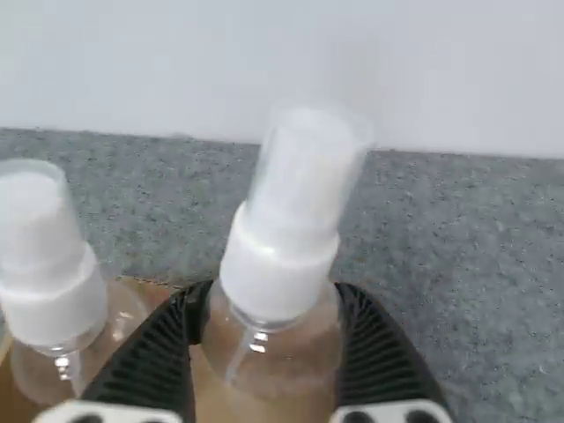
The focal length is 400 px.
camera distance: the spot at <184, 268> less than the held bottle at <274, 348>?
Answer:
nope
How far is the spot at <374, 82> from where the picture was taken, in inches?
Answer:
I'd say 11.9 in.
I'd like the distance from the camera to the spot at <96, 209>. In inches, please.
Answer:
It's 11.7 in away.
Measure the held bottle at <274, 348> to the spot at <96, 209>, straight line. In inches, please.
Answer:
~9.4 in
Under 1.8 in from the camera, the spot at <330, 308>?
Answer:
nope
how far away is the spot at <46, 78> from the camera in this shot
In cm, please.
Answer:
Around 30.0 cm.
